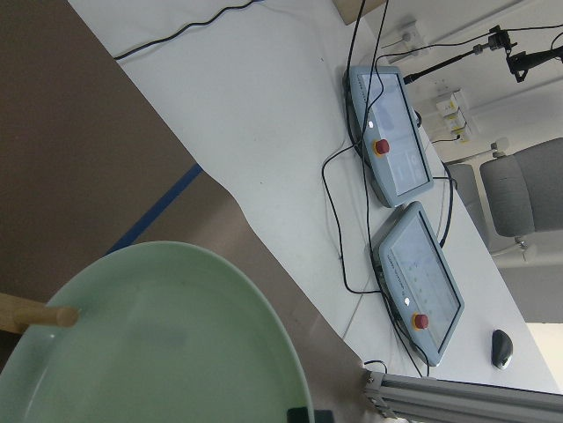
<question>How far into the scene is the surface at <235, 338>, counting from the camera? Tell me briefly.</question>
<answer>Roughly 21.6 centimeters from the viewpoint.</answer>
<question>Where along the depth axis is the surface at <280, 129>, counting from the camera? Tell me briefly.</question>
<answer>Depth: 68.5 centimeters.</answer>
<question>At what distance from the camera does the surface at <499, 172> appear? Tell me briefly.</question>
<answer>Somewhere near 201.6 centimeters.</answer>
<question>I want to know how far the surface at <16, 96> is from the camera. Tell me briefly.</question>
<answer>Close to 32.5 centimeters.</answer>
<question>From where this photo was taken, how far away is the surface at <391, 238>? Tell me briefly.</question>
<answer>80.9 centimeters or so.</answer>
